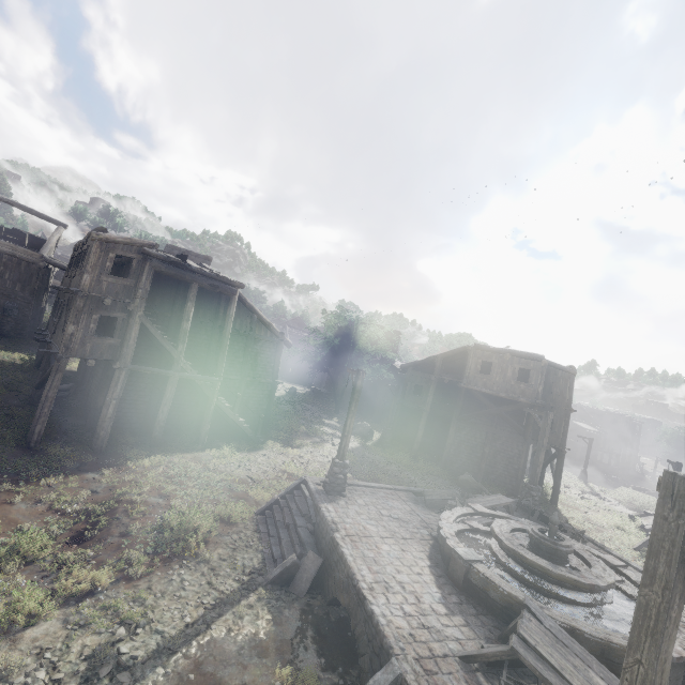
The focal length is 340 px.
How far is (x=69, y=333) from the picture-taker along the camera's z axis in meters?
14.6

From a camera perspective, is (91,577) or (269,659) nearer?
(269,659)

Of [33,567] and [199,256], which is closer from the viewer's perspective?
[33,567]

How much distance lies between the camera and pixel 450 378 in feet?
86.7

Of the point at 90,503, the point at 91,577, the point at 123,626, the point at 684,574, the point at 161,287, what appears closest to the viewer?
the point at 684,574

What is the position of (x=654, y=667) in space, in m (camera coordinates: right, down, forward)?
(3.36, 3.49, 3.68)

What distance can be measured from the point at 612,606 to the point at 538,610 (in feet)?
12.0

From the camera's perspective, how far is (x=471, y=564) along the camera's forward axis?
8859 mm

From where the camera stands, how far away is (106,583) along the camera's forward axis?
8156mm

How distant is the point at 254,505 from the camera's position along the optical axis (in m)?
13.6

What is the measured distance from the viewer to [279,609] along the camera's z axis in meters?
8.82

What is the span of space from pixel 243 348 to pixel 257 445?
626cm

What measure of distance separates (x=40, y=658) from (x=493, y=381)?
23.6m

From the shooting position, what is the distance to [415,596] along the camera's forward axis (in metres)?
8.21

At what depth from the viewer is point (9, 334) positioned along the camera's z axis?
2338cm

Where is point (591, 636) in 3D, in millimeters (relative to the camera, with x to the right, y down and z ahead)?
(5228, 6172, 7195)

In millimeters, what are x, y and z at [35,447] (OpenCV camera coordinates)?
(-12597, 4331, 14070)

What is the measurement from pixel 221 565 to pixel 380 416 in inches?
1158

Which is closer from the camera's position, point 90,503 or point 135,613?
point 135,613

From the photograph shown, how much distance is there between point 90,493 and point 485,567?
532 inches

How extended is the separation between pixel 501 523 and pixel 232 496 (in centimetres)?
1010

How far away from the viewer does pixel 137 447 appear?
16516 mm

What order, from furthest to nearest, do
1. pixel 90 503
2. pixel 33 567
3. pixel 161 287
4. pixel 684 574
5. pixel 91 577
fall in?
pixel 161 287 → pixel 90 503 → pixel 33 567 → pixel 91 577 → pixel 684 574
